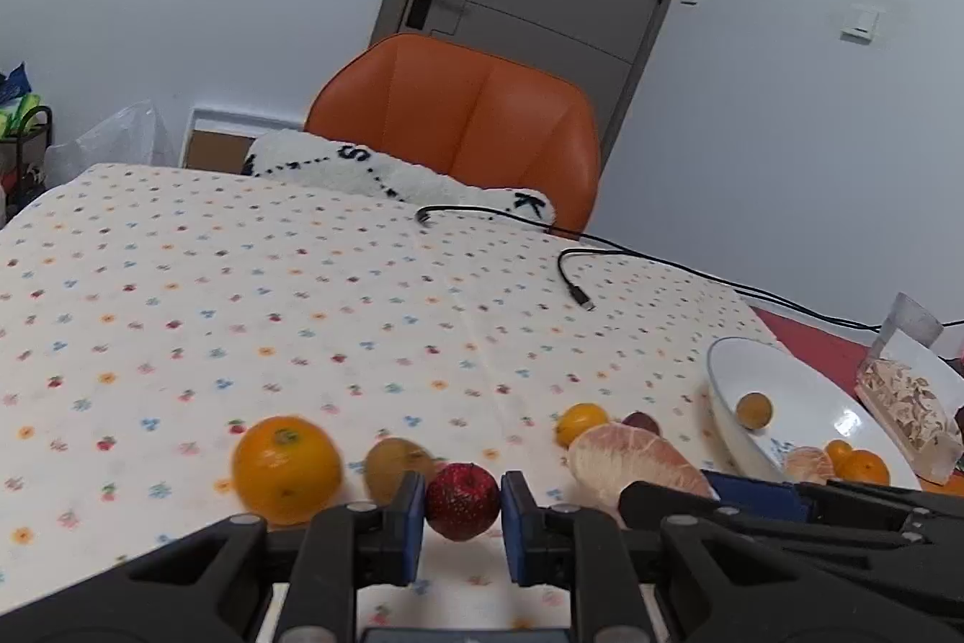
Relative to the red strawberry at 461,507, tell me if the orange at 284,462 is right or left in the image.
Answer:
left
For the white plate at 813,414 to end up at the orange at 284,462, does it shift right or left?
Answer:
left
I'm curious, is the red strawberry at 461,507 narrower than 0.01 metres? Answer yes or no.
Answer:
no
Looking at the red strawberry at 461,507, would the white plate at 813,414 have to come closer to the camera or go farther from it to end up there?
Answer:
closer
